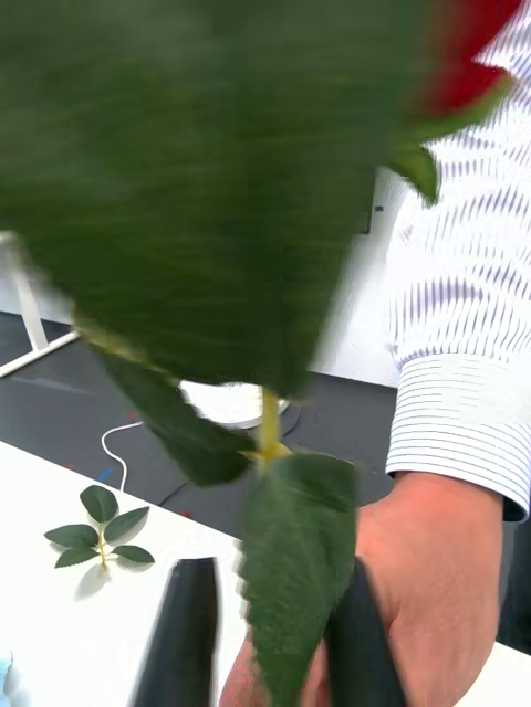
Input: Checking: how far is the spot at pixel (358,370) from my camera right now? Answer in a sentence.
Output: The distance between the lens and the spot at pixel (358,370) is 6.8 ft.
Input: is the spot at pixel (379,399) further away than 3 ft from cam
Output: Yes
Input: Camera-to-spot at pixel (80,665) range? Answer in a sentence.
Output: The spot at pixel (80,665) appears at a camera distance of 1.2 ft.
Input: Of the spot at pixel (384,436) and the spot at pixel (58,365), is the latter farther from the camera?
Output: Yes
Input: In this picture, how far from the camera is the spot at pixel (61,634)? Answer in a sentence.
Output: The spot at pixel (61,634) lies at roughly 1.2 ft from the camera.
